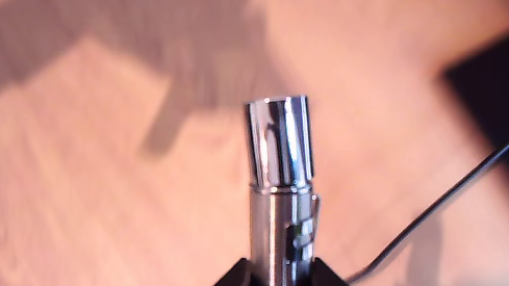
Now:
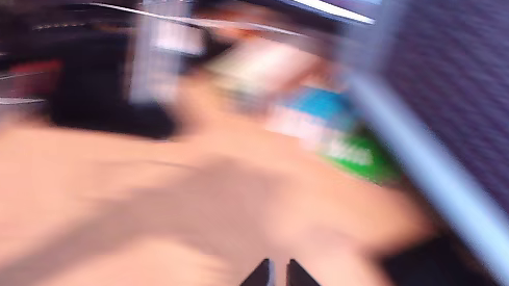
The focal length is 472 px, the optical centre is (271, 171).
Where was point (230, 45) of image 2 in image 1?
out of view
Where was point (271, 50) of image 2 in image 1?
out of view
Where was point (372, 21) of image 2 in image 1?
out of view
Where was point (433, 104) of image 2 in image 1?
out of view
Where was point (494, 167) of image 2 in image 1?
out of view
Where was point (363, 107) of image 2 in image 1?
out of view
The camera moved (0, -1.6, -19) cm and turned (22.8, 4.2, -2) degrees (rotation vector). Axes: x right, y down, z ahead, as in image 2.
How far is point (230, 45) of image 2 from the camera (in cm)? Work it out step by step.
Same point in image 1: out of view, so can't triangulate
Estimated depth ≈ 76.4 cm
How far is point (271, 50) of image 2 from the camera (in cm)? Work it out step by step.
Same point in image 1: out of view, so can't triangulate
Estimated depth ≈ 71.3 cm
